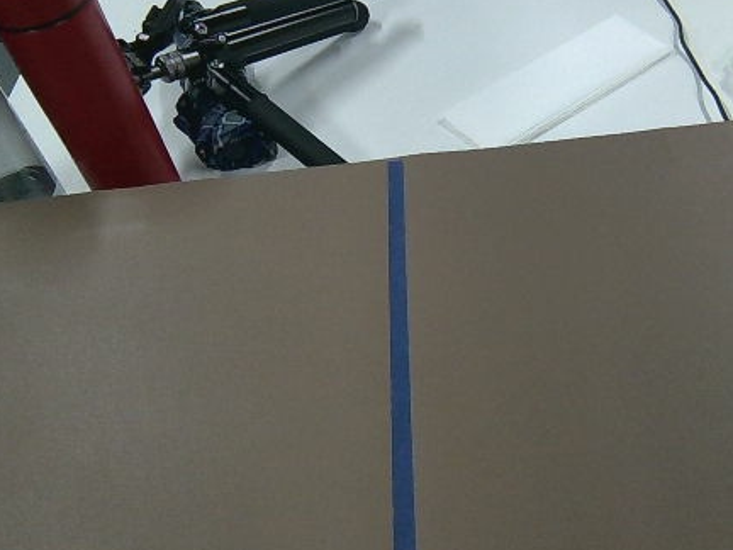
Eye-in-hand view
Input: For this photo, is the spot at (397, 44) or the spot at (598, 260) closer to the camera? Tell me briefly.
Output: Looks like the spot at (598, 260).
Input: What's the spatial distance between the spot at (557, 399) and the spot at (184, 97)? Answer in a sentence.
Output: It's about 17.9 in.
Input: How much distance separates the camera from the spot at (24, 477)? Answer in a sentence.
Output: It's 15.9 in away.
Input: Can you measure the spot at (598, 260) to the spot at (594, 230)? Answer in a sentence.
Output: My estimate is 0.9 in.
Input: does the spot at (557, 399) sit closer to the lens than the spot at (184, 97) does
Write 1 for yes and 0 for no.
Output: 1
